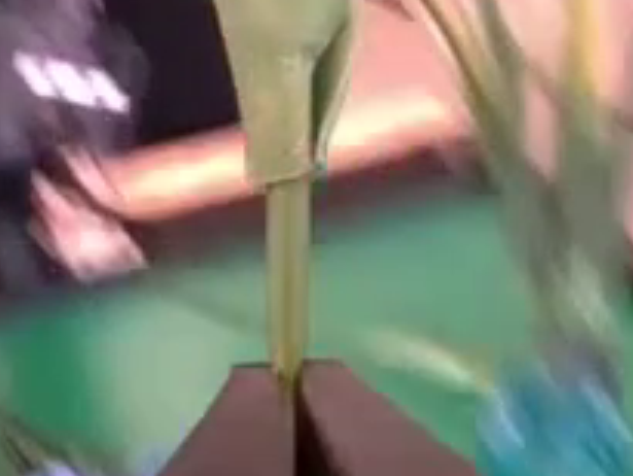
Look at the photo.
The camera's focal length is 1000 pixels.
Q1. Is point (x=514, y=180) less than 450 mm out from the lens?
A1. yes

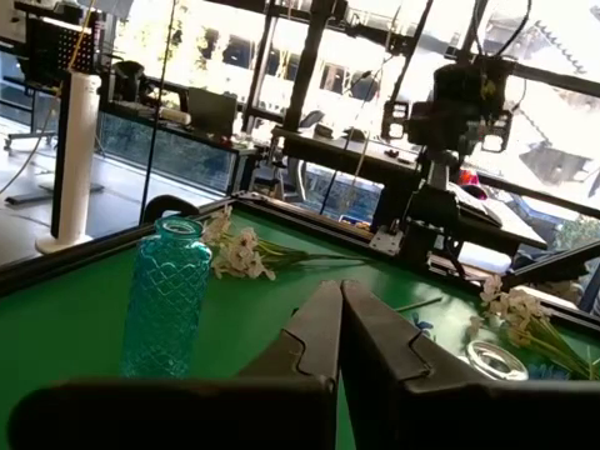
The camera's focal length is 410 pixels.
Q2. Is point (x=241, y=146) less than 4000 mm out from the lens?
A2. yes

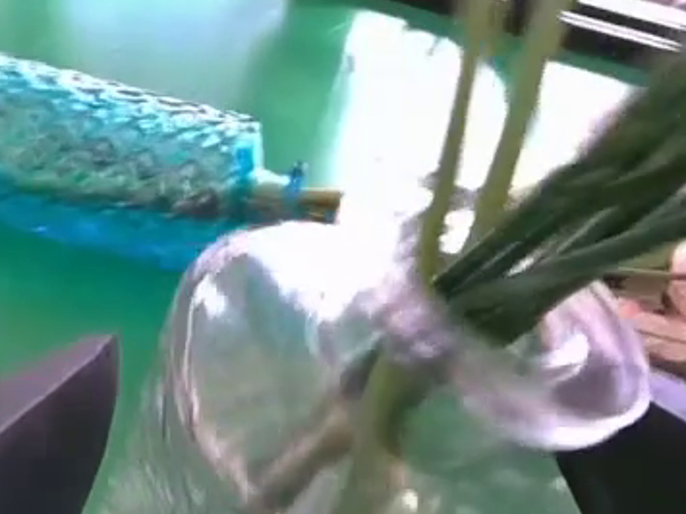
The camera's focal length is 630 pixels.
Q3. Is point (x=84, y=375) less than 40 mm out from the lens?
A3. no

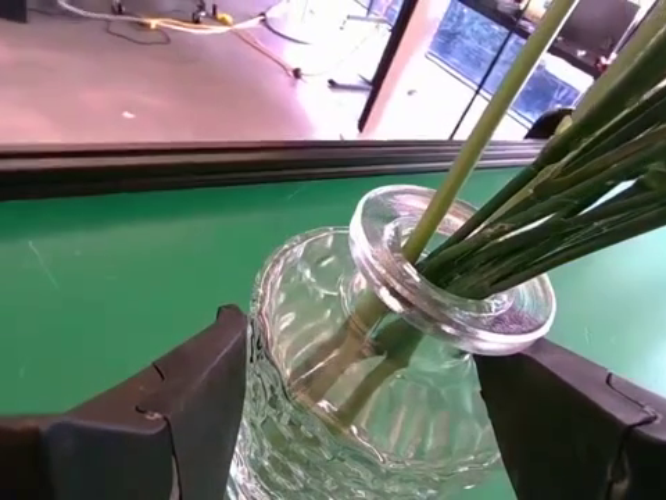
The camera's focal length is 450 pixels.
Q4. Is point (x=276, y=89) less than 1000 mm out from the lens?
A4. no

